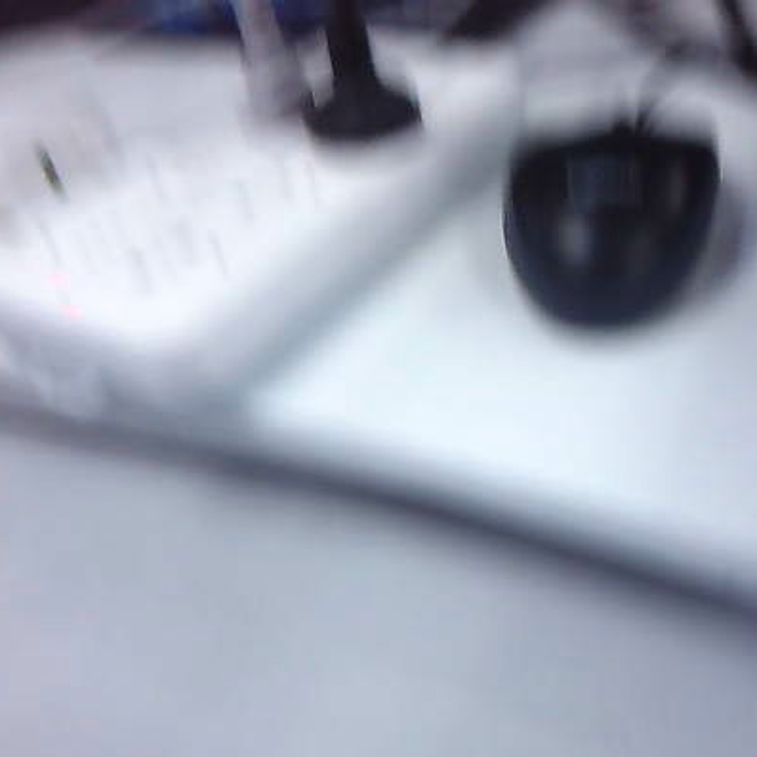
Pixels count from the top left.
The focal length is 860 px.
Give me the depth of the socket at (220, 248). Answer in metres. About 0.235m
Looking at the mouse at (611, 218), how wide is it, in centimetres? About 6.1cm
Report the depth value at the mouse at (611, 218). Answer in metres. About 0.227m
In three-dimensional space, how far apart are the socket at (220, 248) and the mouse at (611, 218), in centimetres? About 10.5cm
